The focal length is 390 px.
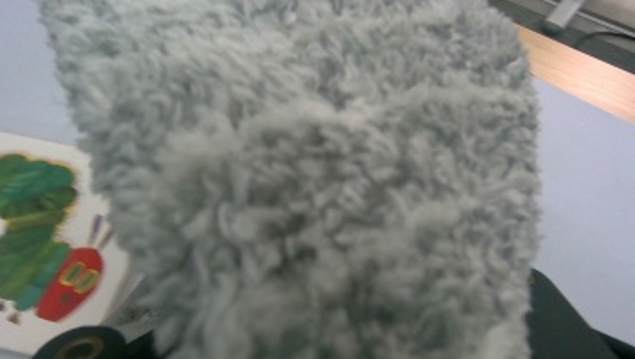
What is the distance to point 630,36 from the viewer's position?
4.731ft

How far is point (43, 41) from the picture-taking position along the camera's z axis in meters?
0.342

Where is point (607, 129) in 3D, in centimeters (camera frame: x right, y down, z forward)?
(23.3, -4.0, 31.0)

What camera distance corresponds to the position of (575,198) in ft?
0.898

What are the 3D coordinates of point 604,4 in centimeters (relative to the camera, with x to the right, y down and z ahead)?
(113.5, -69.3, 154.3)

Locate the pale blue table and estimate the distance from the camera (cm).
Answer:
(612, 218), 26.6 cm

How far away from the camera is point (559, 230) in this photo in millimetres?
260

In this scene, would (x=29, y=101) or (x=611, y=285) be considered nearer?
(x=611, y=285)

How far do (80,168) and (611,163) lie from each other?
1.273 ft

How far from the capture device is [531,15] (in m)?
1.455

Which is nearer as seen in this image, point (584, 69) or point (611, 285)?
point (611, 285)

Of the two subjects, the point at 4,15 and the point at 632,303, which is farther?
the point at 4,15

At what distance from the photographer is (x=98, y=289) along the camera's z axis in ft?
0.732

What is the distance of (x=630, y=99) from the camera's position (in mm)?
361

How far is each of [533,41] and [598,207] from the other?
0.212 metres

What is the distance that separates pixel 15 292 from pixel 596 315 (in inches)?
13.65

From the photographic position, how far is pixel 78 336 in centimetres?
6.6

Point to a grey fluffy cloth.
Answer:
(321, 198)

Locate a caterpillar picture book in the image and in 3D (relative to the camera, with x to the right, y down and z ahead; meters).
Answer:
(20, 253), at (-0.183, 0.046, 0.232)

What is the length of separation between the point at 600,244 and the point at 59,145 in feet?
1.254
